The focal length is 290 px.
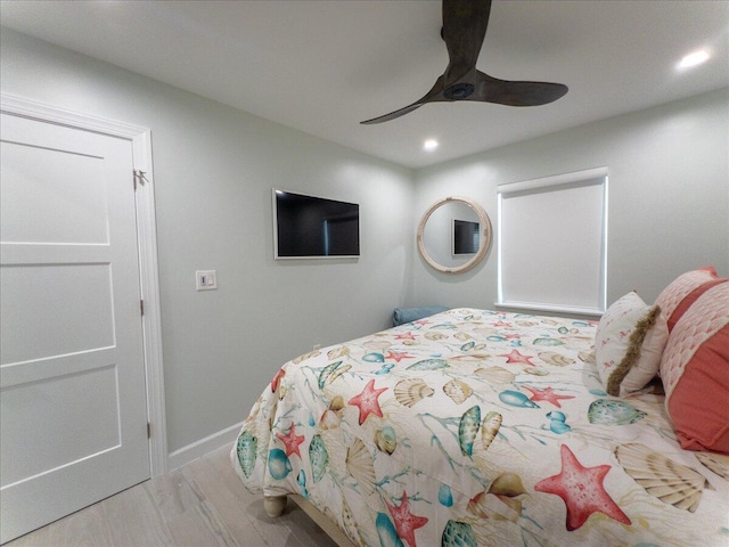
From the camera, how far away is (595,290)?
250cm

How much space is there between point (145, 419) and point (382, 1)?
8.24ft

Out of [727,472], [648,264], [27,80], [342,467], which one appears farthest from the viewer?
[648,264]

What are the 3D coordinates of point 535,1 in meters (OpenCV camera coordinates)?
(0.74, -1.17, 1.26)

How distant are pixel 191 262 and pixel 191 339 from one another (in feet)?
1.66

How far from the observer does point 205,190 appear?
1965 millimetres

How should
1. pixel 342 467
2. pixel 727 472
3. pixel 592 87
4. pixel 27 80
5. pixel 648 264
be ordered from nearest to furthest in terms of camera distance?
pixel 727 472 < pixel 342 467 < pixel 27 80 < pixel 592 87 < pixel 648 264

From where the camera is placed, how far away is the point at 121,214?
5.36ft

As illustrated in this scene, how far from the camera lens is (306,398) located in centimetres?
125

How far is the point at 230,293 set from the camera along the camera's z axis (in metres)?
2.11

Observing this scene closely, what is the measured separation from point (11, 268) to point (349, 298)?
220 centimetres

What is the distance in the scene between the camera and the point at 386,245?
3332 millimetres

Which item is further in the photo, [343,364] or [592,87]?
[592,87]

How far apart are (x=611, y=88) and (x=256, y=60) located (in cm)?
222

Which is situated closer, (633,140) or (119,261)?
(119,261)

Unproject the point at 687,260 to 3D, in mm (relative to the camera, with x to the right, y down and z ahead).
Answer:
(2293, -93, 2072)

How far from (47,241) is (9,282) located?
0.23 meters

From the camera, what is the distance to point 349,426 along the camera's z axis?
3.53 feet

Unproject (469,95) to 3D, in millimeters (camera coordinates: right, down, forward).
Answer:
(549, -928, 1520)

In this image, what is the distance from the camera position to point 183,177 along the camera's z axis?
1.87 meters

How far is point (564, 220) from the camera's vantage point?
8.64ft

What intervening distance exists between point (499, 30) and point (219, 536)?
9.11ft
